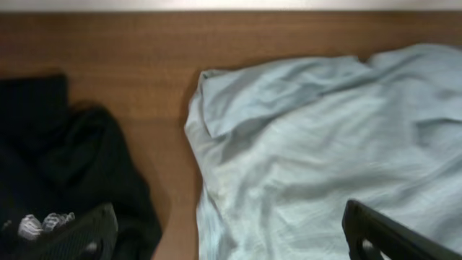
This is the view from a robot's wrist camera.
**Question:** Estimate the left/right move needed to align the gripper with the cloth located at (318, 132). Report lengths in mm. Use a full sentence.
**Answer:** To be in line with the cloth located at (318, 132), the fingertips should slide 117 millimeters right.

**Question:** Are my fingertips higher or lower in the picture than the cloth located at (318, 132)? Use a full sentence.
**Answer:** The fingertips are lower in the picture.

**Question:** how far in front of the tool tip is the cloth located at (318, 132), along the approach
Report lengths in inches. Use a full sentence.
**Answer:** Counting only the direction the gripper points, the cloth located at (318, 132) is ahead of the jaw tips by 8.3 inches.

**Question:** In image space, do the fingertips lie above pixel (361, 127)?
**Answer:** No.

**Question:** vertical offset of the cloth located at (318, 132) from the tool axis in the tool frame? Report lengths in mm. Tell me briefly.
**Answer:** Shift 69 millimeters down.

